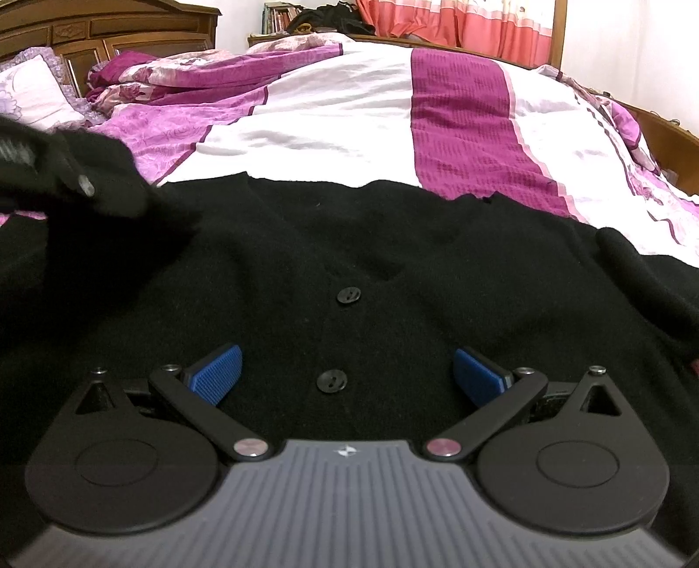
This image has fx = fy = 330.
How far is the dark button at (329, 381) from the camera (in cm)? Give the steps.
True span ≈ 1.2 cm
Opposite edges: (316, 381), (347, 381)
Span in the image = 347 − 316 = 31 px
Distance from the camera = focal length × true span ÷ span in the image = 330 × 1.2 ÷ 31 = 12.8 cm
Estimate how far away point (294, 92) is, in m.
0.58
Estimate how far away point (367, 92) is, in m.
0.54
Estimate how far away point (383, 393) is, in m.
0.13
